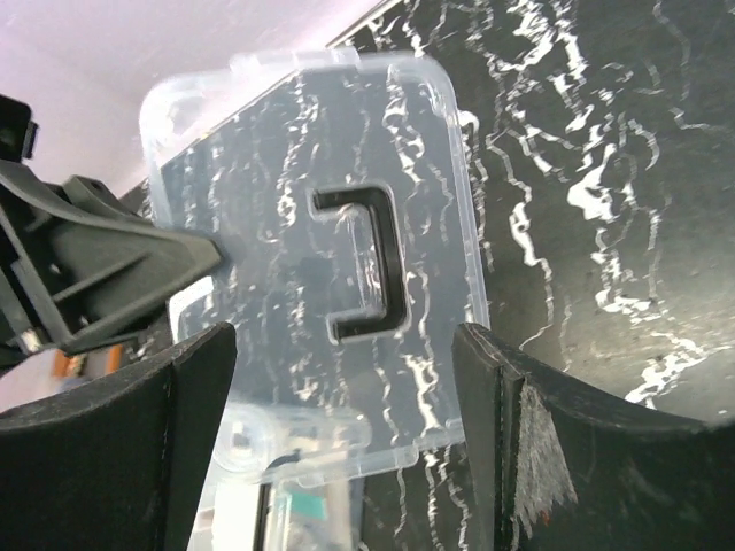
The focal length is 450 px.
Of pixel (397, 440) and pixel (178, 140), the shallower in depth is pixel (178, 140).
Of pixel (627, 153) and pixel (686, 509), the shallower in depth is pixel (686, 509).
The distance between the lens and pixel (388, 411) is 26.8 centimeters.
Measured point to point, pixel (717, 199) and pixel (686, 509) are 30.7 centimeters apart.
The depth of pixel (308, 330) is 25.4 centimeters.
